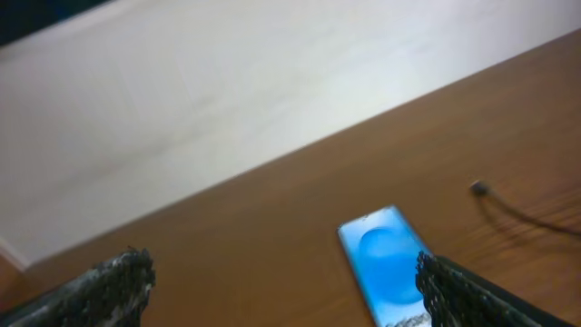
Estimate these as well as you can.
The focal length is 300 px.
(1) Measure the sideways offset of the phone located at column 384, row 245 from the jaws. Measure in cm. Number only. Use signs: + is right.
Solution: 10.3
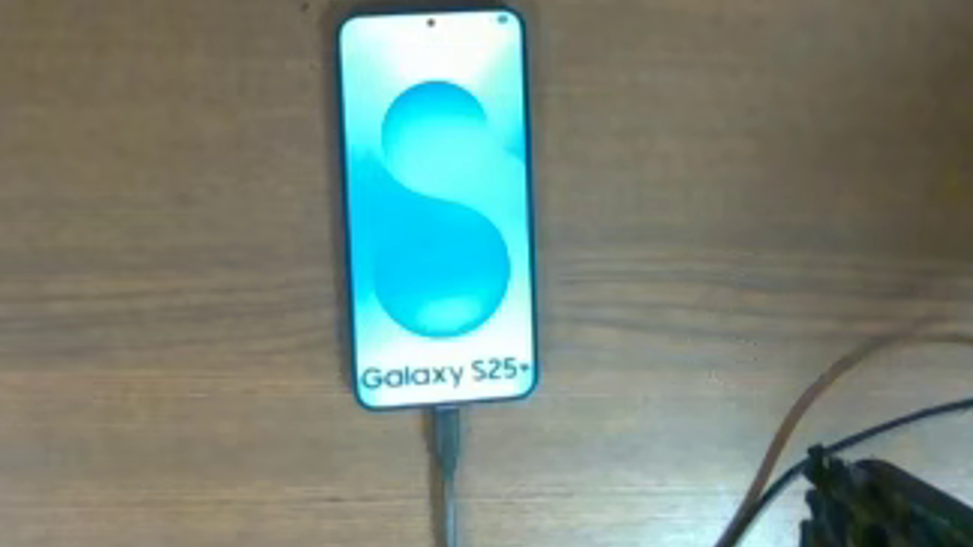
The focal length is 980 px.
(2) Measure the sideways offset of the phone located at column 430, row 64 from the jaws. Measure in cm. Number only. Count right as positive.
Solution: 1.9
